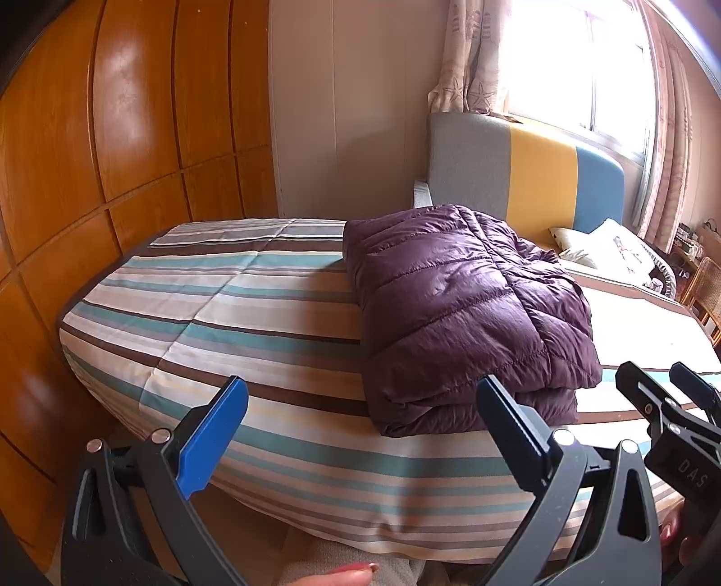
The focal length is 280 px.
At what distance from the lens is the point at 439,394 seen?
0.184 metres

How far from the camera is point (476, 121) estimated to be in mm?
959

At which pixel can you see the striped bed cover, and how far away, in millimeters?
(253,316), 361 millimeters

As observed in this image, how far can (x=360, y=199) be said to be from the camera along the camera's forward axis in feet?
5.140

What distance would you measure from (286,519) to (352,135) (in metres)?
1.617

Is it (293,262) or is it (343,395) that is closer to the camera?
(343,395)

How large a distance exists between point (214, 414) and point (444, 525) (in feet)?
0.627

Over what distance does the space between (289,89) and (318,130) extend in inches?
13.28

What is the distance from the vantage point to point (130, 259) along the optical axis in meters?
0.569

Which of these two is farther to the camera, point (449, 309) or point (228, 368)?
point (228, 368)

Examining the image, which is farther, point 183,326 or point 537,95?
point 537,95

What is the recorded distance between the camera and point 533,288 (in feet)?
0.703

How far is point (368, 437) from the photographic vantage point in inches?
8.62

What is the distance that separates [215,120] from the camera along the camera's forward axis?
95.4 centimetres

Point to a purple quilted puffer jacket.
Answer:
[464,311]

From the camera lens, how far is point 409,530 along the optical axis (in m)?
0.156

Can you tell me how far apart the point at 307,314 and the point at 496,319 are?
24.0 centimetres

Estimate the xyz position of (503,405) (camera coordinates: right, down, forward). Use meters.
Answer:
(0.050, 0.036, 0.082)

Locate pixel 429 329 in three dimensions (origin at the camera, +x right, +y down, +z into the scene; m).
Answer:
(0.053, 0.022, 0.206)
